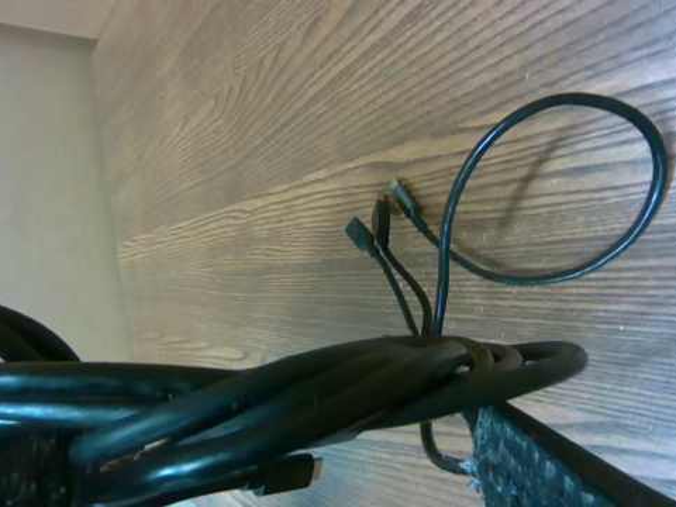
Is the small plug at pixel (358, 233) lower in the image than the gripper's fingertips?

no

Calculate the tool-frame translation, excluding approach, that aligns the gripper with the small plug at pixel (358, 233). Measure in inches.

2.0 to the right / 2.3 down

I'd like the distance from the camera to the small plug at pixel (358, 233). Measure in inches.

13.5

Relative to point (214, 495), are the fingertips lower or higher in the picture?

higher

